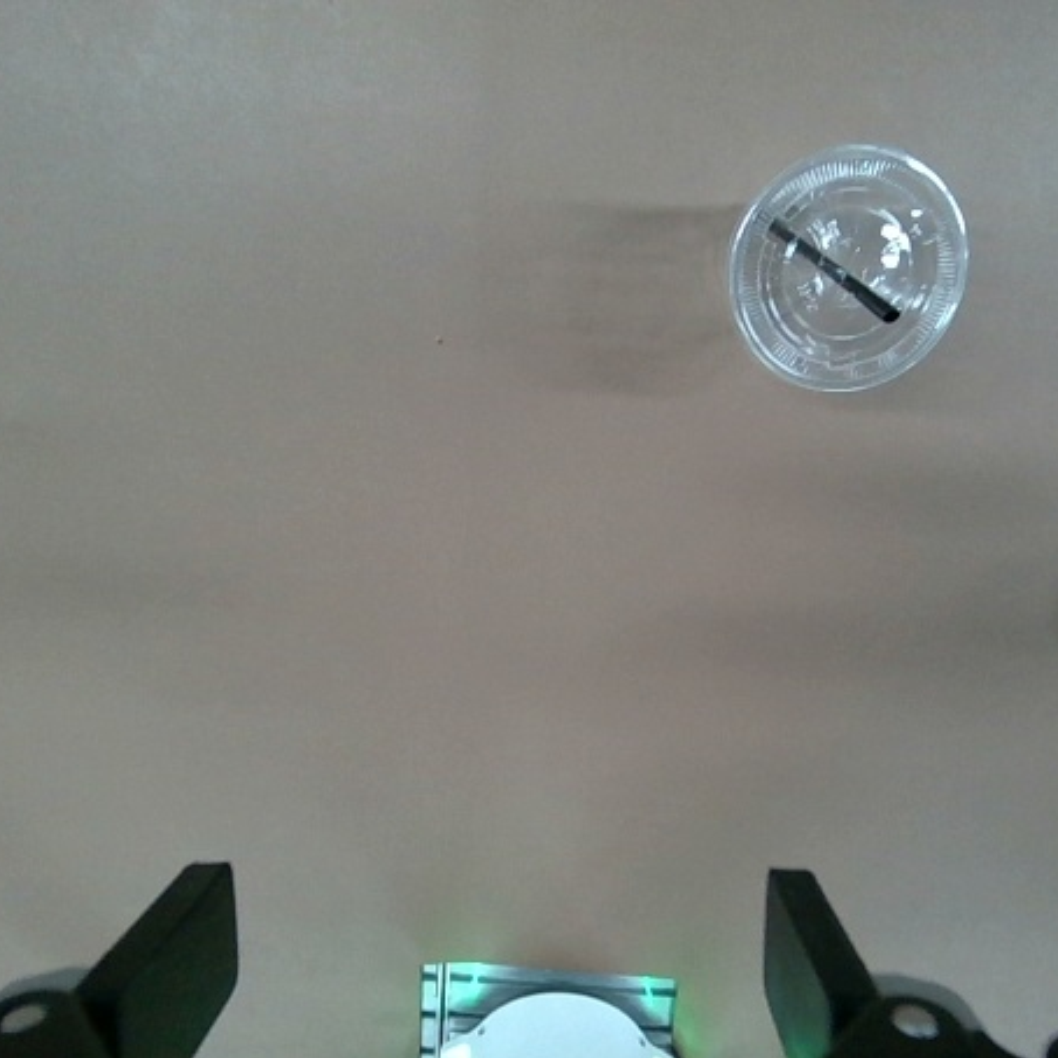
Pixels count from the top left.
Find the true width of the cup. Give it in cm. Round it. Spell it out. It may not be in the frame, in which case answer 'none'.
Ten centimetres

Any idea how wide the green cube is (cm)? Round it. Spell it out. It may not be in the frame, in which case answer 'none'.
none

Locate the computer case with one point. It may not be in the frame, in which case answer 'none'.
none

